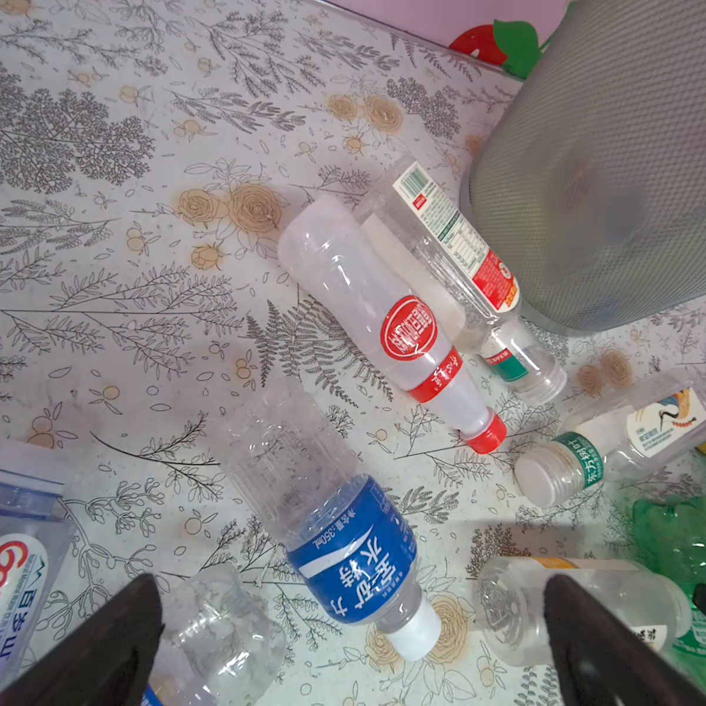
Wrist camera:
If we want the barcoded bottle near (405, 214) and the blue-labelled bottle near (279, 439) less likely to touch, which way should the barcoded bottle near (405, 214) be nudged sideways in the picture, left or right? Format: JSON

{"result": "right"}

After the blue-labelled bottle near (279, 439) and the barcoded bottle near (405, 214) trade places, the barcoded bottle near (405, 214) ends up on which side of where it started in the image, left or right? Format: JSON

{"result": "left"}

